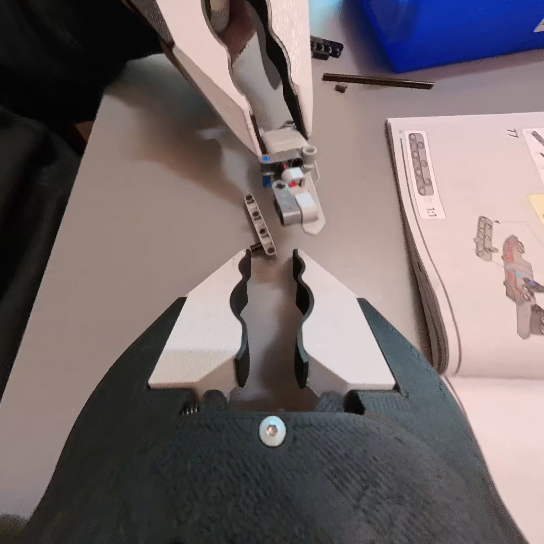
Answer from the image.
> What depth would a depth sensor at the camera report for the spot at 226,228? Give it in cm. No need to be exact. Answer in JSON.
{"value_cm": 17}
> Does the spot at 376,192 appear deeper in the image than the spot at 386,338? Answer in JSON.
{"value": true}
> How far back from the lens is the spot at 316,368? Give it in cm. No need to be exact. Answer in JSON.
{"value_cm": 7}
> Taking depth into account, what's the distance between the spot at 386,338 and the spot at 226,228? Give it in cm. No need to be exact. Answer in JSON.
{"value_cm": 13}
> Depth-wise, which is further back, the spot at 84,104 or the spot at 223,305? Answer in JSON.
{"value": "spot at 84,104"}
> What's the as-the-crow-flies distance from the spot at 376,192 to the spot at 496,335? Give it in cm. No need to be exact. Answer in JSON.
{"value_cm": 11}
